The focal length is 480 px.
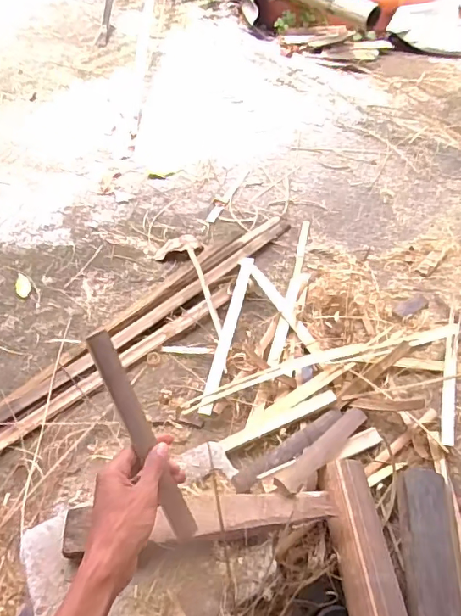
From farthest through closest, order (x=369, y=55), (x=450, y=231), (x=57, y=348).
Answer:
(x=369, y=55)
(x=450, y=231)
(x=57, y=348)

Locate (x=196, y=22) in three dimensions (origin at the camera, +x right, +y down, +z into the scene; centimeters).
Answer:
(-12.7, -105.6, 178.3)

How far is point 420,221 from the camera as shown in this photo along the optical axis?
1076 millimetres

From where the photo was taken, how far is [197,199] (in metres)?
1.166

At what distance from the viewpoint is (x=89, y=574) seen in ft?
1.275

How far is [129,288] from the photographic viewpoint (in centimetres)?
99.9

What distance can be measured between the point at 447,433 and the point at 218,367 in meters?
0.377

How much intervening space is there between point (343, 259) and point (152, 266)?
40.5 cm

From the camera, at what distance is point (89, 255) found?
1.070 m

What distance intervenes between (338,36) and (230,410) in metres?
1.456

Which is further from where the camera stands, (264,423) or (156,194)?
(156,194)

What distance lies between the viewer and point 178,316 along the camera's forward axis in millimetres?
923

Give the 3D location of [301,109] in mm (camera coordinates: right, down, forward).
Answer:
(205, -576, 1395)

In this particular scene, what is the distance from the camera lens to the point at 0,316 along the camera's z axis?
3.157 feet

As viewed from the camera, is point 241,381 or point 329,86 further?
point 329,86

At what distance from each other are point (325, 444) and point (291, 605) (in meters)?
0.209

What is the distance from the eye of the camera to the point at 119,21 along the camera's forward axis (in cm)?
181.8

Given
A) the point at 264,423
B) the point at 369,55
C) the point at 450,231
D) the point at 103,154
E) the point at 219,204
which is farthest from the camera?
the point at 369,55

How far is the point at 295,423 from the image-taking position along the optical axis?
30.14 inches

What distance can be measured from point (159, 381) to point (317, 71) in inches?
47.32

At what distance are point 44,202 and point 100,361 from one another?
0.829 metres

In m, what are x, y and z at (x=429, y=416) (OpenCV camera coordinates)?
(0.321, 0.175, 0.778)
